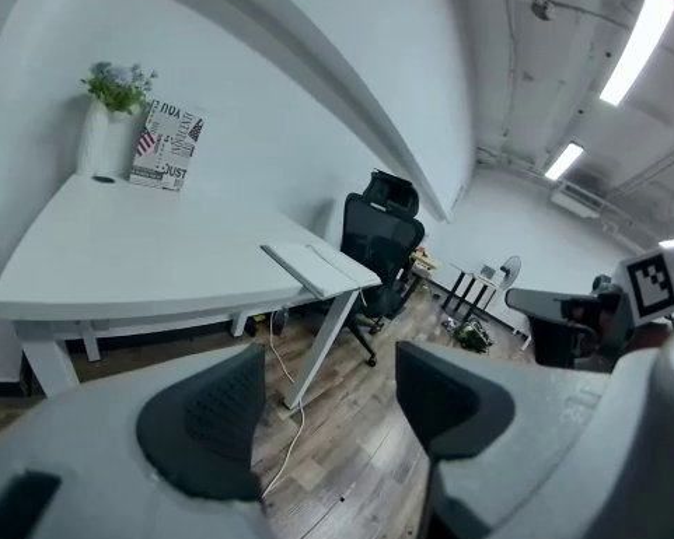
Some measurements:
Q1. Give me the depth of the spot at pixel [374, 374]. Answer in a sentence.
A1. It's roughly 138.9 cm from the lens.

Q2. What's the depth of the spot at pixel [496, 111] in this frame? Tell me briefly.
A2. 221.2 cm or so.

Q3. Figure out whether the notebook near [315, 262] or the spot at pixel [370, 419] is nearer the camera. Tell me briefly.
A3. The notebook near [315, 262].

Q4. Give me the depth of the spot at pixel [156, 318]. Answer in a sentence.
A4. The depth is 21.9 cm.

Q5. distance from camera to the spot at pixel [272, 381]? Answer in a sentence.
A5. It's 103.3 cm away.

